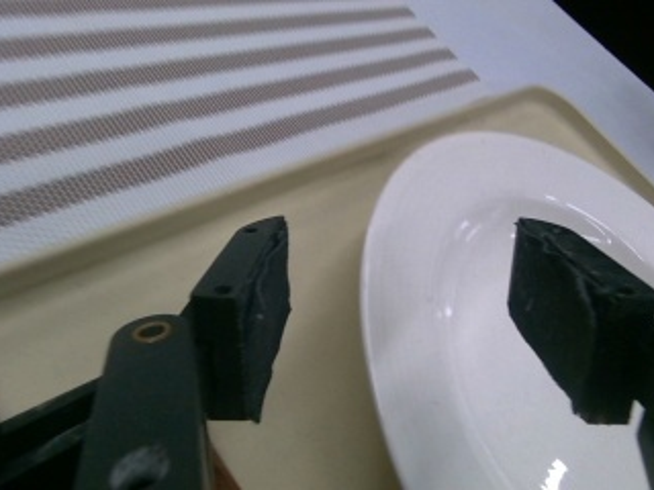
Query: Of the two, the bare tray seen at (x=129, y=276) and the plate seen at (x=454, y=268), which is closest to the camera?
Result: bare tray
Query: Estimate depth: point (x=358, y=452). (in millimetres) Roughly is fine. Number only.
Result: 136
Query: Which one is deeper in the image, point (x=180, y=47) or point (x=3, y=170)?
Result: point (x=180, y=47)
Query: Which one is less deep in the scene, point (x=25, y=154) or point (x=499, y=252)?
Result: point (x=25, y=154)
